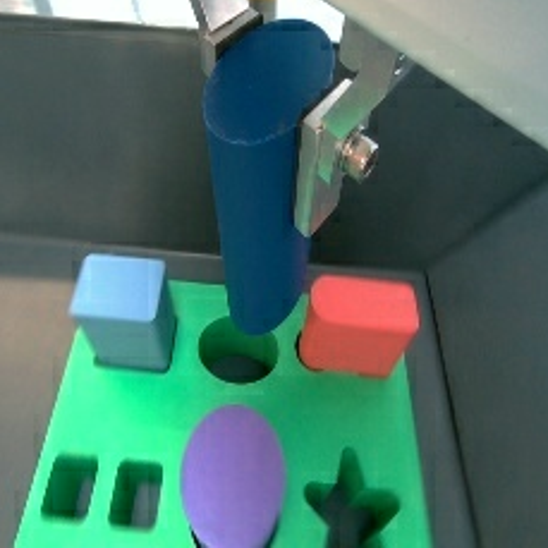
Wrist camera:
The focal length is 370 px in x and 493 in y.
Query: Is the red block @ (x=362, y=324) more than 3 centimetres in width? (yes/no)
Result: yes
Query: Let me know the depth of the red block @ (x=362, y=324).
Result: The camera is 21.5 centimetres from the red block @ (x=362, y=324).
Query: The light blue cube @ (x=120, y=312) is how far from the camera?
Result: Depth: 21.1 centimetres.
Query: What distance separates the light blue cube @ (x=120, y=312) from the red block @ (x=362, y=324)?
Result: About 13.8 centimetres, straight-line.
